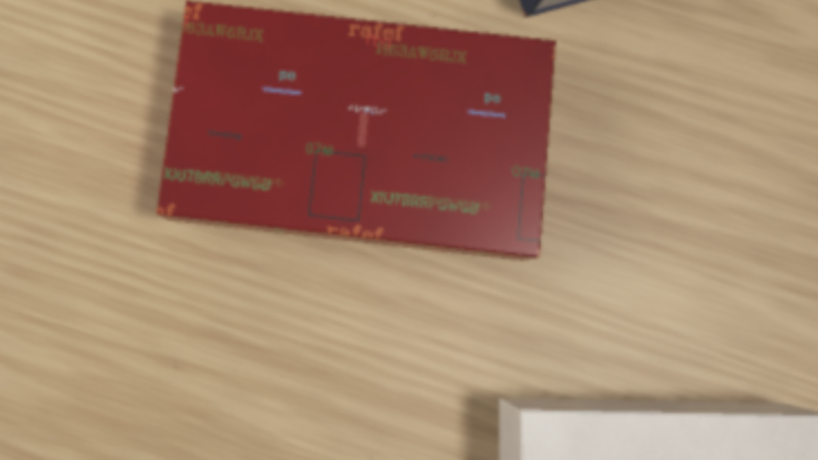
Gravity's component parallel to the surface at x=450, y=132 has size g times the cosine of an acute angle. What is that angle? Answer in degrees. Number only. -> 90
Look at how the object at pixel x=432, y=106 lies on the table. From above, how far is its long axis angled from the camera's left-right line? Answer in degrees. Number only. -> 6
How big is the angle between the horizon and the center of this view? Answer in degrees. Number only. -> 84
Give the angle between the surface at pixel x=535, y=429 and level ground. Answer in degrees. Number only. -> 1
